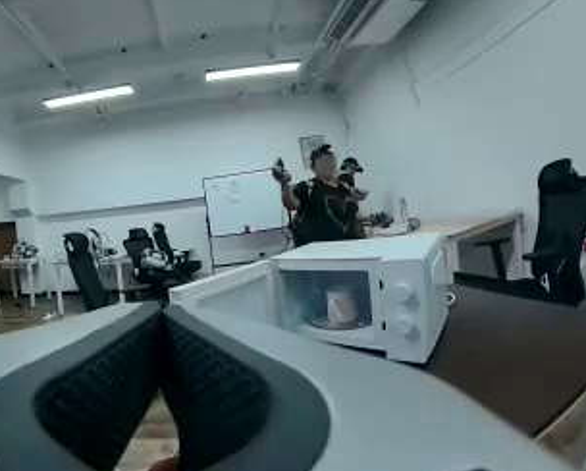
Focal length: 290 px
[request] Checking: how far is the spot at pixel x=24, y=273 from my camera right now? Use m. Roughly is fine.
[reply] 3.5 m.
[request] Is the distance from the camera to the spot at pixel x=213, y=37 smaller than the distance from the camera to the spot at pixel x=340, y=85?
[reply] Yes.
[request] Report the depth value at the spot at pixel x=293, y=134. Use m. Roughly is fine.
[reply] 4.8 m.
